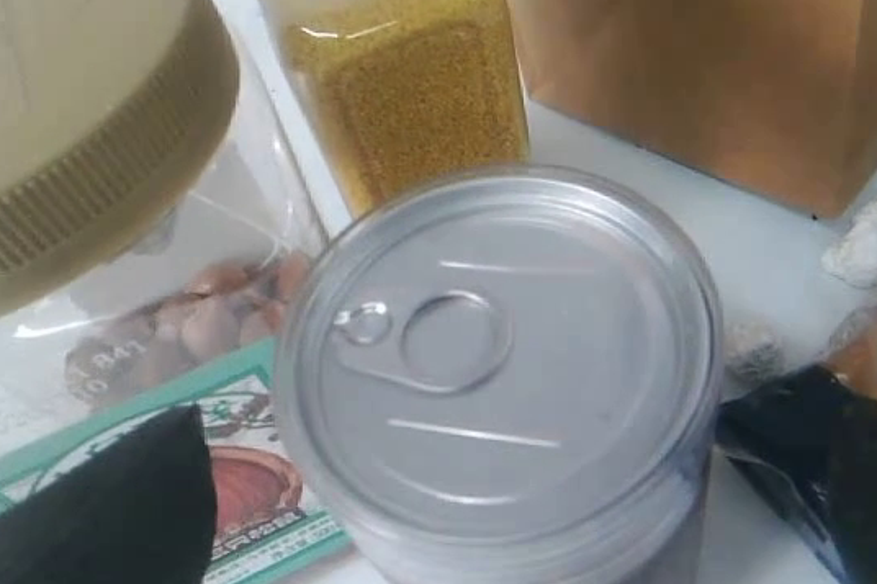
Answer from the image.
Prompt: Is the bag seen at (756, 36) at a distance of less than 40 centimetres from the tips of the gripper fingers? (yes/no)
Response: Yes

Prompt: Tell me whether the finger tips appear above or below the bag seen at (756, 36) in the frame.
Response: Below

